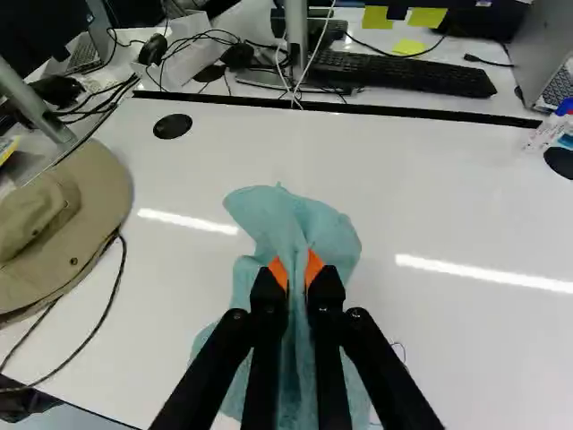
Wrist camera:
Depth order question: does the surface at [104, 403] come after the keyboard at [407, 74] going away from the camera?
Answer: nope
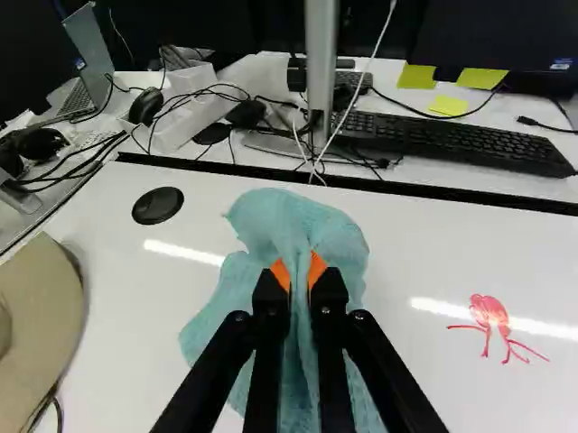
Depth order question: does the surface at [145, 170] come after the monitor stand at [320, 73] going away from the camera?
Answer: yep
